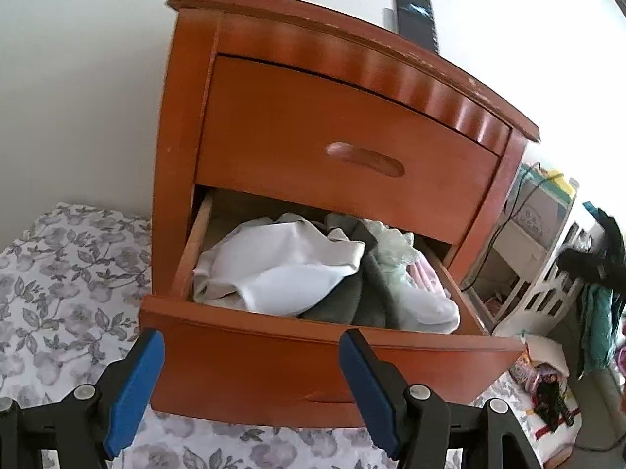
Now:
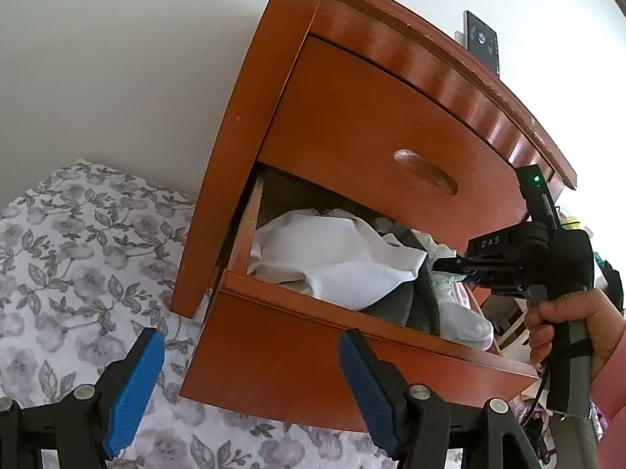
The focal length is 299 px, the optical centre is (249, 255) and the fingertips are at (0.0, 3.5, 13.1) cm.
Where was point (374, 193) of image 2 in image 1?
[316, 192]
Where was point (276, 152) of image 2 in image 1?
[212, 172]
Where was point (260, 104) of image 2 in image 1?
[186, 131]
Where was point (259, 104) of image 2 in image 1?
[184, 131]
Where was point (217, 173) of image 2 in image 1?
[162, 203]
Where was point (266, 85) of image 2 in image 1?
[186, 112]
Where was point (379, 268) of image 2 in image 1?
[311, 269]
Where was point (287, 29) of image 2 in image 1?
[194, 54]
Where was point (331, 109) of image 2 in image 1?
[253, 120]
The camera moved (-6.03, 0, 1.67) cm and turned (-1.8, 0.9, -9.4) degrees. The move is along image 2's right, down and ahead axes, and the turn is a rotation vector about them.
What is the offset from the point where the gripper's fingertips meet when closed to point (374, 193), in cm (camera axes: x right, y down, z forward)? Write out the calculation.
Same point in image 1: (316, 192)
Lens distortion: too large to triangulate
Depth by eye ≈ 31.5 cm
Right of the camera ≈ 14.3 cm
Down from the camera ≈ -7.0 cm
Offset = (right, down, depth) - fingertips = (14.3, -7.0, 31.5) - (0.0, 3.5, 13.1) = (14.3, -10.5, 18.4) cm
If I closed now, would that point be between the fingertips? no
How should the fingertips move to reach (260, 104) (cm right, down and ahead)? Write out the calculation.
Same point in image 1: (186, 131)
Lens distortion: too large to triangulate
Depth by eye ≈ 27.0 cm
Right of the camera ≈ 1.1 cm
Down from the camera ≈ -15.1 cm
Offset = (right, down, depth) - fingertips = (1.1, -15.1, 27.0) - (0.0, 3.5, 13.1) = (1.1, -18.6, 13.9) cm
If I closed now, would that point be between the fingertips? no
